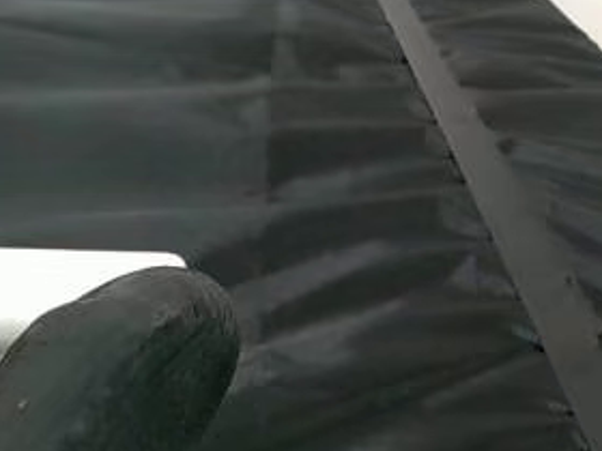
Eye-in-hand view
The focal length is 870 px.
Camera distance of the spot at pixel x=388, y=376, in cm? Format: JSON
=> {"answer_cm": 17.8}
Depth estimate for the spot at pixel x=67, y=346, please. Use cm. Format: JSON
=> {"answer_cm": 7.6}
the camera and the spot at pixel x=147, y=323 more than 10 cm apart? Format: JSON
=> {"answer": false}
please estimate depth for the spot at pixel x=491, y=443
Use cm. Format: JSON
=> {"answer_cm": 16.7}
